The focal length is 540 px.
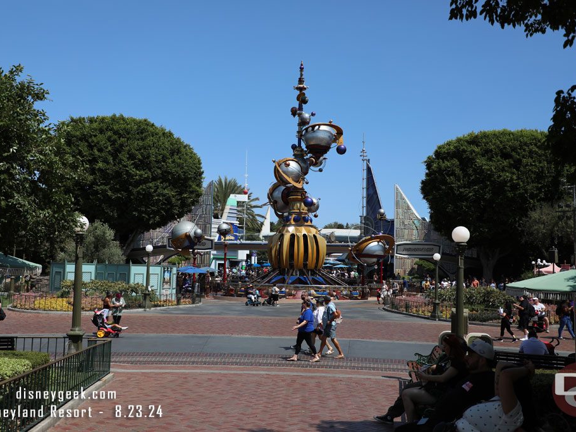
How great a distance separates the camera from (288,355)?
45.8 feet

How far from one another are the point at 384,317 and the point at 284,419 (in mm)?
17770

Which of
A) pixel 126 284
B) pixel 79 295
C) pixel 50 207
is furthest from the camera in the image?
pixel 126 284

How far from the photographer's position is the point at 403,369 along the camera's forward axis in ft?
41.6

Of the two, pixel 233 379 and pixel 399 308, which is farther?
pixel 399 308

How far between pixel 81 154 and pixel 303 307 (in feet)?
113

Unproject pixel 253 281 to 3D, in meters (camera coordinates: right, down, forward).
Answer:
(-2.57, 4.91, 40.45)

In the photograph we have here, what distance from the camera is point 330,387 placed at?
10.3 metres

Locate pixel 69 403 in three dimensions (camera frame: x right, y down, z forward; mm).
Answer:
(-3315, 2836, 8139)

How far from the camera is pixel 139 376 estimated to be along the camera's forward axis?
10.9 meters

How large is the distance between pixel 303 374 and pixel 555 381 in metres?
6.01

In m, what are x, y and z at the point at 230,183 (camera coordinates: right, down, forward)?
(-8.49, -4.85, 79.16)

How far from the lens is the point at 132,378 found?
10.6 metres

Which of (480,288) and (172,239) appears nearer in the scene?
(480,288)

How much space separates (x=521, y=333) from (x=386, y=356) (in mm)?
8724

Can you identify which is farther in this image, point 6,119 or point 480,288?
point 480,288

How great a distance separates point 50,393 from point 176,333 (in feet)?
31.5

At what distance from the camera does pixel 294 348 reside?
1480 centimetres

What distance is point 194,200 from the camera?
49.9 metres

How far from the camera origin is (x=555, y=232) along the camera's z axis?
139 ft

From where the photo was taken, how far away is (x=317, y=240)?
38929mm

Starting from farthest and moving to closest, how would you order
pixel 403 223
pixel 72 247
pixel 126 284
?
pixel 403 223 > pixel 72 247 > pixel 126 284

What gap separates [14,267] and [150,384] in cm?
704
